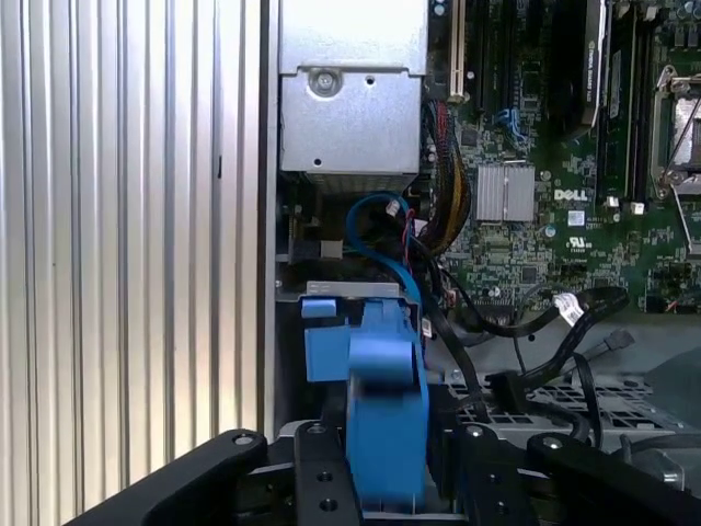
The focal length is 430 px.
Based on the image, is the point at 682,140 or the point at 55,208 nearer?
the point at 682,140

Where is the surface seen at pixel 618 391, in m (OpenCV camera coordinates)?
(0.211, 0.098, 0.339)

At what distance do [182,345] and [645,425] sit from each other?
13.71 inches

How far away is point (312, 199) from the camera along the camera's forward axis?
23.7 centimetres

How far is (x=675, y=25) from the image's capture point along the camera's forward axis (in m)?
0.325

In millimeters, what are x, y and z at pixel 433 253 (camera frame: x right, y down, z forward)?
(52, -9, 278)

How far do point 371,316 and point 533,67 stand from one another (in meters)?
0.257

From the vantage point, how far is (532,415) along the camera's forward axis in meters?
0.289

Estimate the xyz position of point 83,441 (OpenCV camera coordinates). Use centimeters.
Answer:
(-23.3, 15.1, 37.3)

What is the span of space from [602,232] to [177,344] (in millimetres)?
360

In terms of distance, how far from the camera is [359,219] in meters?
0.285

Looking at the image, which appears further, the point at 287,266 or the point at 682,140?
the point at 682,140

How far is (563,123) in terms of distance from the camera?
0.289 metres

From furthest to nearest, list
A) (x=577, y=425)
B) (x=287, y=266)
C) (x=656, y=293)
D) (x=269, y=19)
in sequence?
(x=656, y=293)
(x=577, y=425)
(x=287, y=266)
(x=269, y=19)

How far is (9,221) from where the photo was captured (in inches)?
14.35

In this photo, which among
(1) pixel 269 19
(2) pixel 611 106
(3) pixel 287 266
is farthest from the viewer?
(2) pixel 611 106

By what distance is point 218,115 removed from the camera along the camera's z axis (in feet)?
1.182

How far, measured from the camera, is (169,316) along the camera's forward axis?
368 millimetres

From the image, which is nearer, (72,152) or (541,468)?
(541,468)

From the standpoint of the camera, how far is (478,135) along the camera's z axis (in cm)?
33.3

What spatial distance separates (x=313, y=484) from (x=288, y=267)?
0.484 feet

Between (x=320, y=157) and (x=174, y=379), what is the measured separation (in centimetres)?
26.8

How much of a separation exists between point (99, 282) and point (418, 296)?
0.914 ft
